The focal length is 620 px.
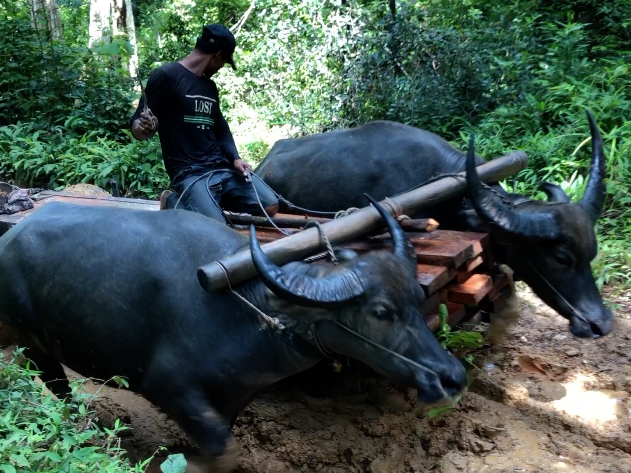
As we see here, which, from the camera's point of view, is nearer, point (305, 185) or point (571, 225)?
point (571, 225)

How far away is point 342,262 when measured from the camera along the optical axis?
308cm

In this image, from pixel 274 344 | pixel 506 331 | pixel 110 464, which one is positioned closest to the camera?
pixel 110 464

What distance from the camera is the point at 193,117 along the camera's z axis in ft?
15.5

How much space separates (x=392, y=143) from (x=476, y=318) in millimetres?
1558

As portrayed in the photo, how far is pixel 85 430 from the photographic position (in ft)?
8.60

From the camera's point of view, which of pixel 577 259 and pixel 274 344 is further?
pixel 577 259

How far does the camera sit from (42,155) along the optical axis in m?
9.39

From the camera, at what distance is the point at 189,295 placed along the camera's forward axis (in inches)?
124

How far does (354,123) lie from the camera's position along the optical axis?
30.1 feet

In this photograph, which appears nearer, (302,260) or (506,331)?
(302,260)

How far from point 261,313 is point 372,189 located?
2.12 m

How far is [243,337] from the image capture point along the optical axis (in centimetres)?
306

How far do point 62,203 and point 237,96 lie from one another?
8769 mm

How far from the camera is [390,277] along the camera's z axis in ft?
9.29

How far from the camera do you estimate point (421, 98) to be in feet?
27.3

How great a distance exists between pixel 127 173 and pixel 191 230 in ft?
19.2

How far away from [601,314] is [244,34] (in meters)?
10.7

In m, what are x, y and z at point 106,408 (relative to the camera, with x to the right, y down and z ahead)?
(-1.53, 1.26, 4.51)

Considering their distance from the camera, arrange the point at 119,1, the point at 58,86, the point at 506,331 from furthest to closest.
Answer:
the point at 119,1
the point at 58,86
the point at 506,331

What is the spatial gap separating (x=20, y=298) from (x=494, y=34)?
7.20m

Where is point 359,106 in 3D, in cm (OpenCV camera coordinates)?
(64, -191, 908)

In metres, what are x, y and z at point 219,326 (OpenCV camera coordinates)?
(-0.48, 0.45, 3.08)
